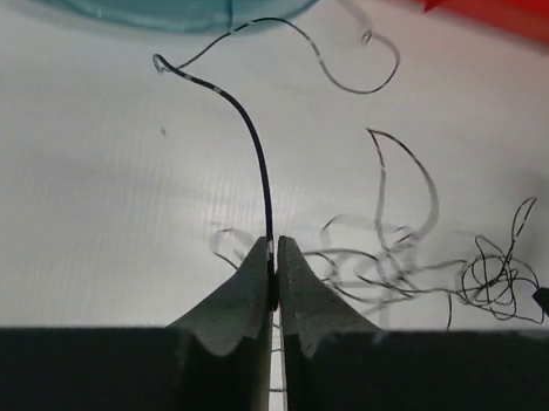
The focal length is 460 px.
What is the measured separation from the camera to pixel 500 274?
43.6 centimetres

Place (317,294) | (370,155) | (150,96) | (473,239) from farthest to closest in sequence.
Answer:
(473,239), (370,155), (150,96), (317,294)

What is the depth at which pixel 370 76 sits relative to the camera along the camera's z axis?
38.6 cm

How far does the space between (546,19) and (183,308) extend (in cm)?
35.5

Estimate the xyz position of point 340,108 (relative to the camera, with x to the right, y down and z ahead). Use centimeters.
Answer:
(5.3, -8.1, 38.2)

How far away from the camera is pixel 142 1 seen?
10.17 inches

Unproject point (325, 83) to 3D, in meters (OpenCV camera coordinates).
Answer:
(0.040, -0.101, 0.377)

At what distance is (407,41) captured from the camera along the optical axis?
0.392 meters

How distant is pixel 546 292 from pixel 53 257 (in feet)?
1.349

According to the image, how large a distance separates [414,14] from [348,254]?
8.54 inches

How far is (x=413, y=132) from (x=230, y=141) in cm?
16.3

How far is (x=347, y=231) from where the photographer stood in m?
0.392

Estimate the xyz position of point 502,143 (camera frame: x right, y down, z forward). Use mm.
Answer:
(212, -58, 425)

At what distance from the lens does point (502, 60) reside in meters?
0.417

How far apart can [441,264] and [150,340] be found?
16.53 inches

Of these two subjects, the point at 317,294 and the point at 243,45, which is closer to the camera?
the point at 317,294

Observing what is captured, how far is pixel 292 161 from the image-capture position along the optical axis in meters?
0.375

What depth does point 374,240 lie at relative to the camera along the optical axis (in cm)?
39.9

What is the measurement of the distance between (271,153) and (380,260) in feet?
0.443

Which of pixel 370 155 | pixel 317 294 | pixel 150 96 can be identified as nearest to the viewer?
pixel 317 294

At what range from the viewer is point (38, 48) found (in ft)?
1.052

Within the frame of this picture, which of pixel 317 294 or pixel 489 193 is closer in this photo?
pixel 317 294

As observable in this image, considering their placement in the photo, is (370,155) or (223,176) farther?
(370,155)
